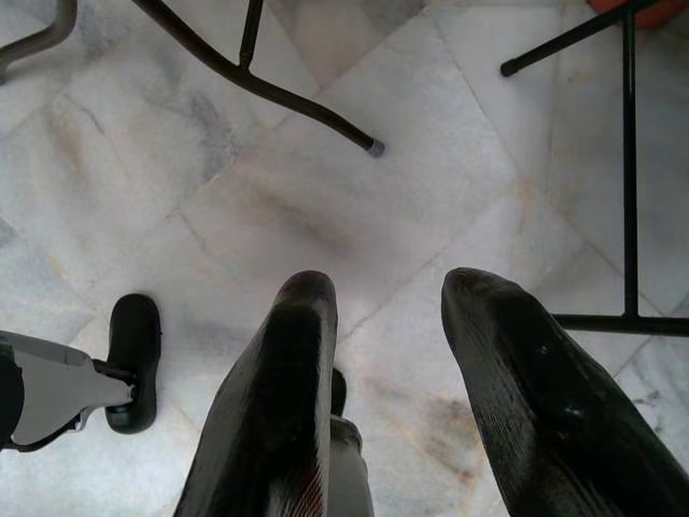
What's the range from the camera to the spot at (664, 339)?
Around 686 mm.

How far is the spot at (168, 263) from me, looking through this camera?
Somewhere near 664 mm.

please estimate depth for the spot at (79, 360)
Around 455 mm.

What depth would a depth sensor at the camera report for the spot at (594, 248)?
Close to 690 mm.

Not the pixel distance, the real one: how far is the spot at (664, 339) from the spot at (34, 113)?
They're about 1066 mm apart.

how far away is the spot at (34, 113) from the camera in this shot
690 mm, roughly.

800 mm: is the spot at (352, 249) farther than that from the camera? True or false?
False.

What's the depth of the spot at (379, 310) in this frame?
About 661 mm.

